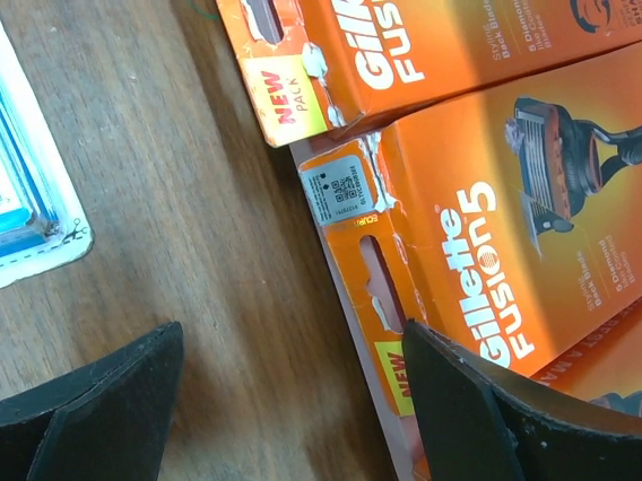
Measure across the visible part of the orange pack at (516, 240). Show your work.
Real span: about 9.9 cm
Edge pixels: (470, 95), (554, 359)
Span in pixels = sqrt((554 - 470)^2 + (359 - 95)^2) = 277 px
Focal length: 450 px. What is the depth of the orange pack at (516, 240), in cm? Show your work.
Distance from the camera = focal length * real span / span in pixels = 450 * 9.9 / 277 = 16.1 cm
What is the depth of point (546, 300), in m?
0.161
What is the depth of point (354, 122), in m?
0.141
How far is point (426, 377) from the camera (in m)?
0.125
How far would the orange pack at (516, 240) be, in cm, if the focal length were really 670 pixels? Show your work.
Distance from the camera = focal length * real span / span in pixels = 670 * 9.9 / 277 = 23.9 cm
